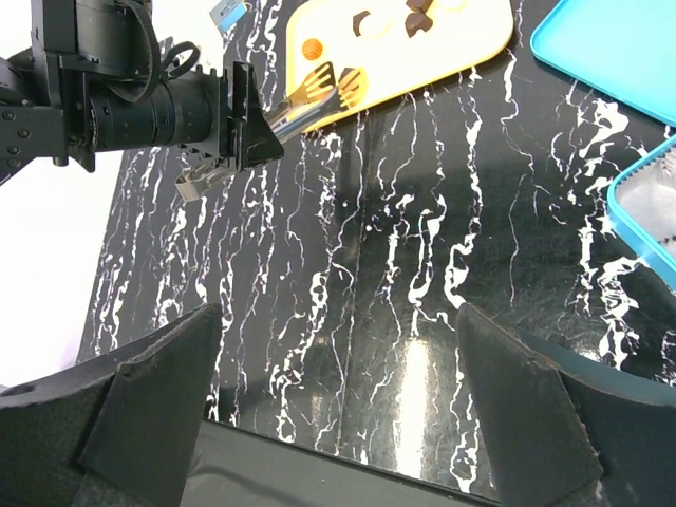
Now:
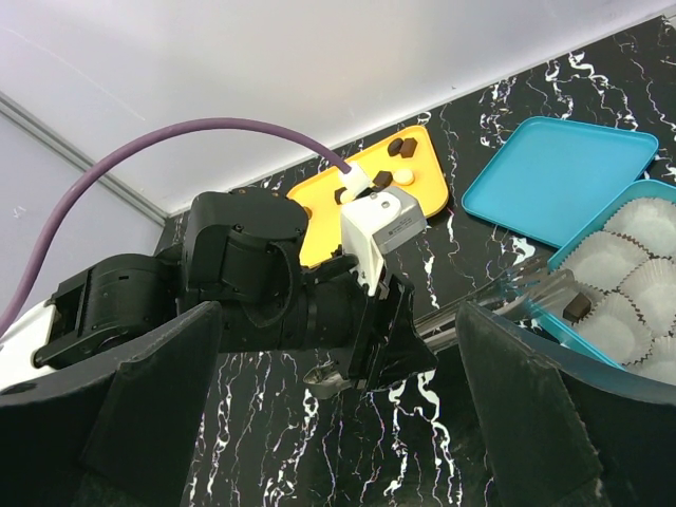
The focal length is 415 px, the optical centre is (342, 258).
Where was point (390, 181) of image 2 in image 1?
[429, 4]
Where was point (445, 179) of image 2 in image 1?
[511, 4]
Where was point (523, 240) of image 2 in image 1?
[612, 106]
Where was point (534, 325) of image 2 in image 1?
[606, 230]
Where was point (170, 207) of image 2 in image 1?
hidden
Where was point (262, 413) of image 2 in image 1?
[266, 296]
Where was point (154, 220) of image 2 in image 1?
hidden
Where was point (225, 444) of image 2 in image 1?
[229, 323]
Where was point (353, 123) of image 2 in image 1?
out of view
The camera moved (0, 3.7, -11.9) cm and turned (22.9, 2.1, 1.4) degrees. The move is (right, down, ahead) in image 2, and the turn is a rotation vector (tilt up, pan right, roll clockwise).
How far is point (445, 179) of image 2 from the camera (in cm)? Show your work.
Match in image 1: (511, 4)
Lens distortion: small
Without the rotation = (511, 4) rotated by (-22.9, -2.1, -1.4) degrees = (468, 194)
Parallax in x = 468 - 445 = 23 px
Pixels from centre = 468 - 342 = 126 px
Depth = (focal length * move right - pixels from centre * move ahead) / parallax = (415 * 0 - 126 * (-11.9)) / 23 = (0 - (-1499.4)) / 23 = 1499.4 / 23 = 65.2 cm
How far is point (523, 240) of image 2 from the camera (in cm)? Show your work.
Match in image 1: (612, 106)
Lens distortion: small
Without the rotation = (612, 106) rotated by (-22.9, -2.1, -1.4) degrees = (574, 274)
Parallax in x = 574 - 523 = 51 px
Pixels from centre = 574 - 342 = 232 px
Depth = (focal length * move right - pixels from centre * move ahead) / parallax = (415 * 0 - 232 * (-11.9)) / 51 = (0 - (-2760.8)) / 51 = 2760.8 / 51 = 54.1 cm
